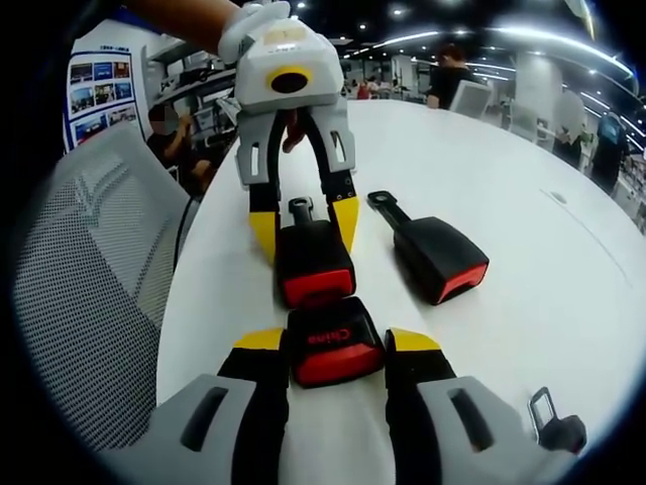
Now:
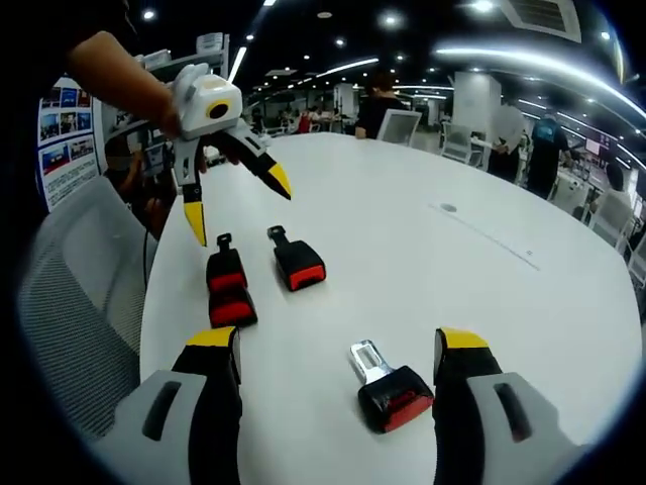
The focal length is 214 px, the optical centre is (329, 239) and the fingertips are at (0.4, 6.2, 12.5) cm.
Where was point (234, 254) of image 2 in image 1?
[321, 229]
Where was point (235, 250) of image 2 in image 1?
[323, 224]
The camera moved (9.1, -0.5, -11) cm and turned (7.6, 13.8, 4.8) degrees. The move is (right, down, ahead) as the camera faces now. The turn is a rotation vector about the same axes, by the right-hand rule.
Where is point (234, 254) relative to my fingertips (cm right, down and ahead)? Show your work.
In image 1: (321, 229)
Lens distortion: too large to triangulate
Estimated depth ≈ 27.1 cm
Right of the camera ≈ -12.9 cm
Down from the camera ≈ 2.0 cm
Offset = (right, down, depth) − fingertips = (-12.9, 2.0, 27.1) − (0.4, 6.2, 12.5) = (-13.3, -4.2, 14.6) cm
Is that point where the fingertips would close? no
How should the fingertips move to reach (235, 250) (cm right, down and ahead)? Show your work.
In image 1: (323, 224)
Lens distortion: too large to triangulate
Estimated depth ≈ 28.3 cm
Right of the camera ≈ -13.3 cm
Down from the camera ≈ 1.5 cm
Offset = (right, down, depth) − fingertips = (-13.3, 1.5, 28.3) − (0.4, 6.2, 12.5) = (-13.7, -4.7, 15.8) cm
Is that point where the fingertips would close? no
